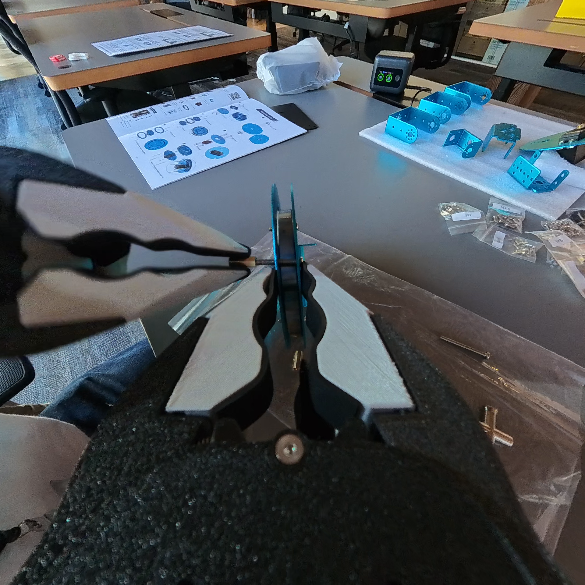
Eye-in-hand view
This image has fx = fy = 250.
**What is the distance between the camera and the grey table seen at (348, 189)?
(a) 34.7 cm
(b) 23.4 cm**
a

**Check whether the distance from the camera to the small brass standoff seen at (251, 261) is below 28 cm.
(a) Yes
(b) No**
a

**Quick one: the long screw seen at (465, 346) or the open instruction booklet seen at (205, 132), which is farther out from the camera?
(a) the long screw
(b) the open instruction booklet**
b

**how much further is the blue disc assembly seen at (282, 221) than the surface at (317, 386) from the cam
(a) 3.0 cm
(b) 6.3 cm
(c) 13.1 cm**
b

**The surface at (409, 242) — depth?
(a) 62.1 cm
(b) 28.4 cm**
b

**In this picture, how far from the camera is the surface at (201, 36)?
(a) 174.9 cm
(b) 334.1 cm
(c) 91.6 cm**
c

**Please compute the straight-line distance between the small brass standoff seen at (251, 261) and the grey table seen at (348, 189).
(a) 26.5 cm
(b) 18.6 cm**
a

